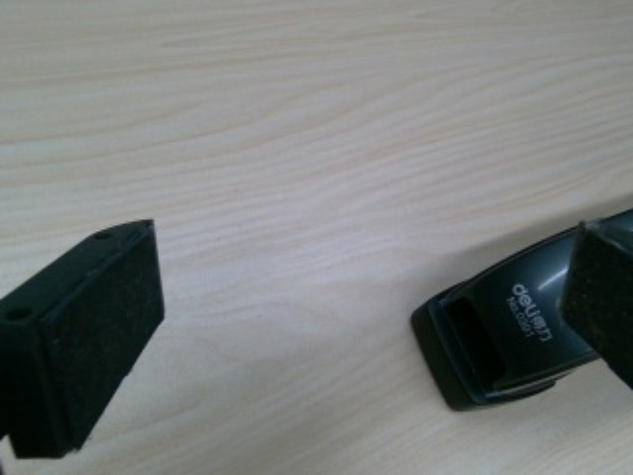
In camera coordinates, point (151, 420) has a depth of 152 mm.
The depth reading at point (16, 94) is 210 mm.
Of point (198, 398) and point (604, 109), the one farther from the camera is point (604, 109).
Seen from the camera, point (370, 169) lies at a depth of 226 mm.
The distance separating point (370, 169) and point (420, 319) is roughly 85 mm.
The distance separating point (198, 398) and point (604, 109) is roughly 316 mm.
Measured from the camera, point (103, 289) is 75 mm away.
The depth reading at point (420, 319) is 182 mm.
